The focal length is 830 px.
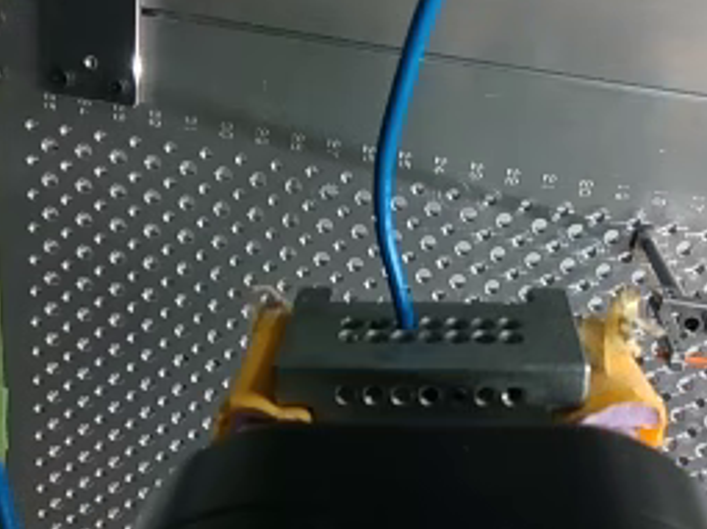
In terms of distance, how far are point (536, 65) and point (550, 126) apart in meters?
0.034

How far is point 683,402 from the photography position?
1.627 ft

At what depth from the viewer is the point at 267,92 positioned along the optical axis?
1.610ft

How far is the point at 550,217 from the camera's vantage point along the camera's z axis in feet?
1.570

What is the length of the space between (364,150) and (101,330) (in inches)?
8.51

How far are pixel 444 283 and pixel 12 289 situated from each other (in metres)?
0.283

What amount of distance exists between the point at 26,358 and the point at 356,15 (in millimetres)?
318

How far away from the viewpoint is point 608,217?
18.57 inches

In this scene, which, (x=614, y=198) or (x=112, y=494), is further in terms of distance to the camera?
(x=112, y=494)

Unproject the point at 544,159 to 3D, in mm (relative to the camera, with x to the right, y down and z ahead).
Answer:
(108, -60, 469)

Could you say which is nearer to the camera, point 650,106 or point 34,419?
point 650,106

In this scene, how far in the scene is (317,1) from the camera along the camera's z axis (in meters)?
0.469

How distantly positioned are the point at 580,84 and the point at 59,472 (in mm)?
439

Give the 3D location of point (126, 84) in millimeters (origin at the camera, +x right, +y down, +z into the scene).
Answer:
(-129, -103, 500)

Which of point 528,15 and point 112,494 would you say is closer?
point 528,15

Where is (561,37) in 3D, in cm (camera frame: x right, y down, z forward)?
(11.2, -12.2, 44.7)

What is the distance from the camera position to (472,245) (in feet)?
1.617

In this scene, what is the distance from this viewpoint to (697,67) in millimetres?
437

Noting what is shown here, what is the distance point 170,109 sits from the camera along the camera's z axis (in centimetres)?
50.6

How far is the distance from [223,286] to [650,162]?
269mm

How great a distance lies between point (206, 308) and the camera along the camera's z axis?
0.542 meters
